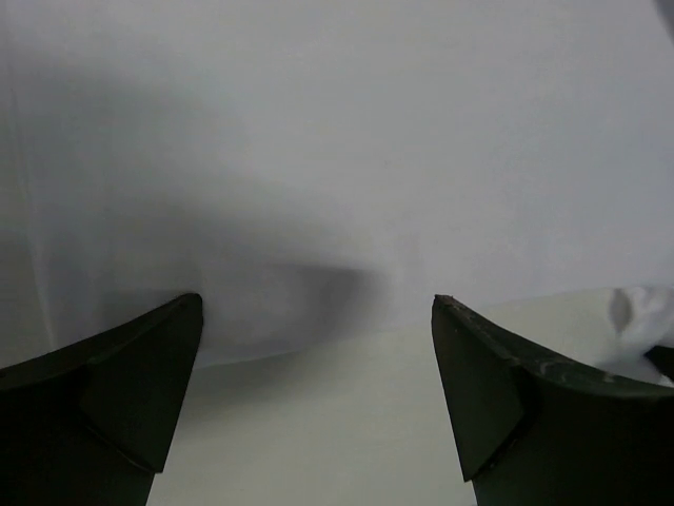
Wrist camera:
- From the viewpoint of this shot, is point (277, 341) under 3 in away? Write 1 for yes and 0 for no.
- 0
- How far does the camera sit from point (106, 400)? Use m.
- around 0.088 m
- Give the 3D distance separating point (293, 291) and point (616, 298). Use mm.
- around 264 mm
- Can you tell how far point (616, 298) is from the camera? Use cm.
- around 30.3 cm
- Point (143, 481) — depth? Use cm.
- around 10.6 cm
